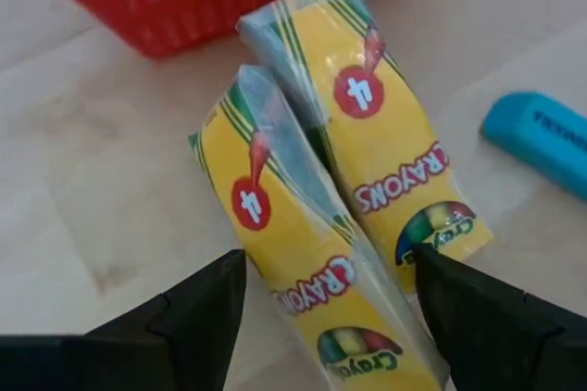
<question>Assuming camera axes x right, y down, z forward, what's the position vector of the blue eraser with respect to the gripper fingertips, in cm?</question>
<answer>(7.9, -3.2, -0.3)</answer>
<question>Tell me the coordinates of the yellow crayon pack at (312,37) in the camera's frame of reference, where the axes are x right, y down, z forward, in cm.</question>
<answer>(0.4, -4.2, 9.2)</answer>
